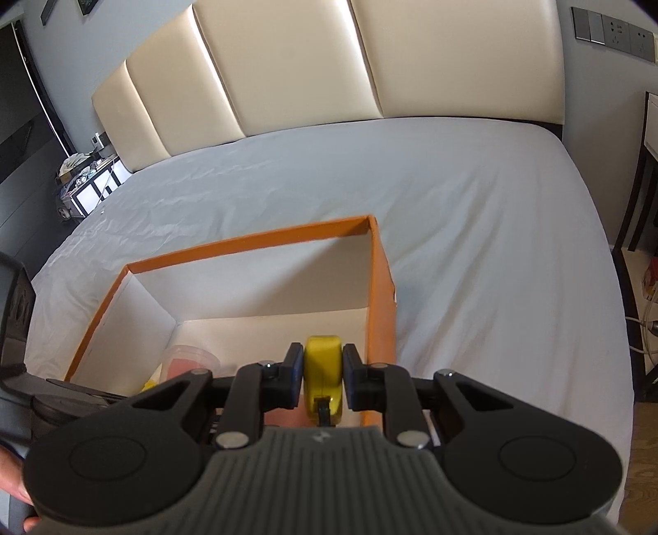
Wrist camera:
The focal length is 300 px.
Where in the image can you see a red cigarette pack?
Not in this picture.
At what distance from the camera does the point at (369,161) appear? No need to be exact. Don't use digits.
Five hundred sixty-one millimetres.
Locate the bed with one point.
(472,230)
the depth at the point at (188,325)? No need to be exact. Don't use digits.
Three hundred eighty-five millimetres.
